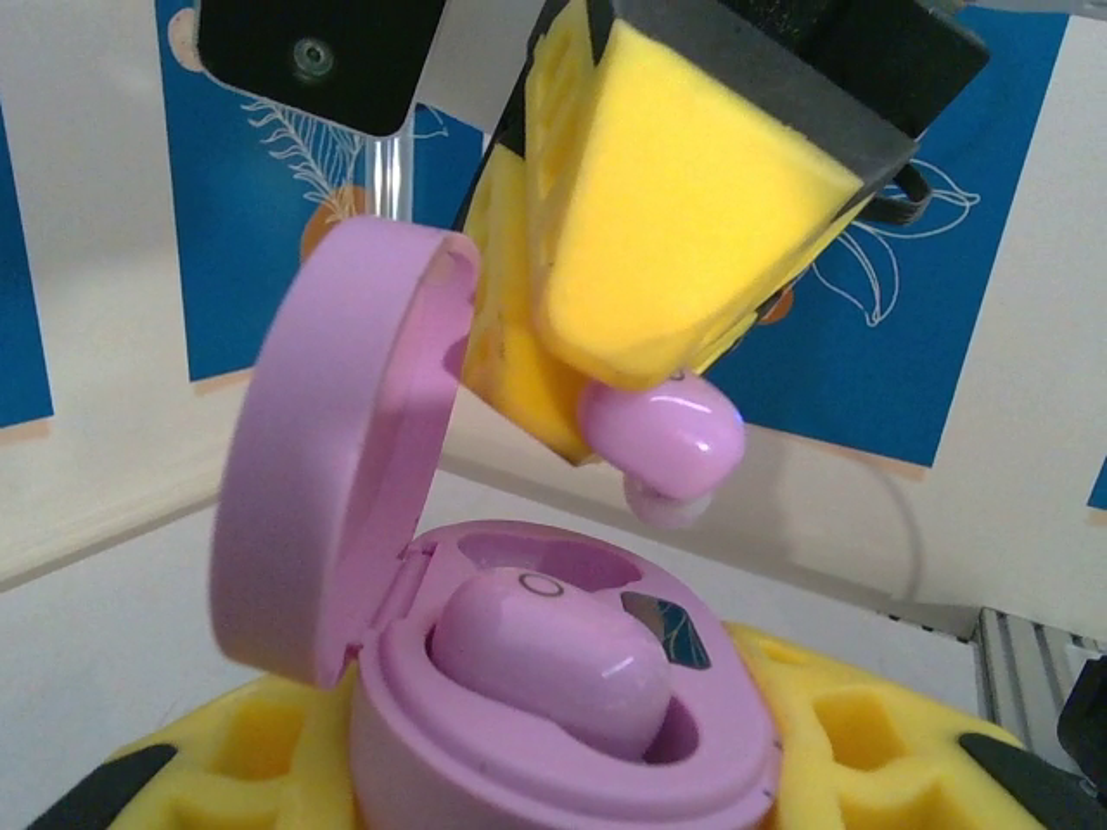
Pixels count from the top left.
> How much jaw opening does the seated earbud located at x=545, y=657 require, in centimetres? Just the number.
1.4
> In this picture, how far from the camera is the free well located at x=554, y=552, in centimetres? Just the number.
10.0
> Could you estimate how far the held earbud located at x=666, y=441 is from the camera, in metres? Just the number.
0.080
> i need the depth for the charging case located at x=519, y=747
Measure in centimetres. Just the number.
6.2
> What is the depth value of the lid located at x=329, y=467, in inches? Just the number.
2.4
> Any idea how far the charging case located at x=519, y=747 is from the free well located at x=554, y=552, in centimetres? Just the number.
4.0
